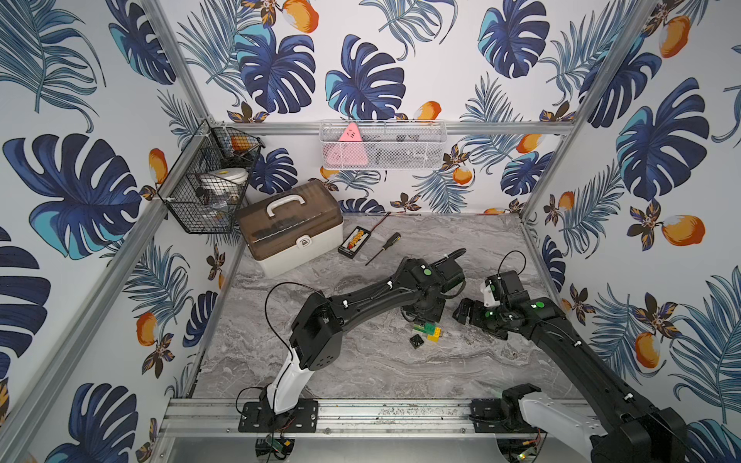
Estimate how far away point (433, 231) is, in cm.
118.3
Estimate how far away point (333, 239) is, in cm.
100.2
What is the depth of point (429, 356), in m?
0.865
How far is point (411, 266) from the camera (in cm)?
59.7
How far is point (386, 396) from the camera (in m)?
0.798
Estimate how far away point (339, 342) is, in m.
0.492
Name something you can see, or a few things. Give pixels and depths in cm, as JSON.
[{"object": "black square brick", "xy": [416, 342], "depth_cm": 87.2}, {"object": "white storage box", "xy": [287, 230], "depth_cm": 90.1}, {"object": "black bit holder case", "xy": [354, 241], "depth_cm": 111.4}, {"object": "red black cable", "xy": [387, 214], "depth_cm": 123.4}, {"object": "black yellow screwdriver", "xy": [391, 240], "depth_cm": 111.6}]
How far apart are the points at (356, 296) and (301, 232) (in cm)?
49.4
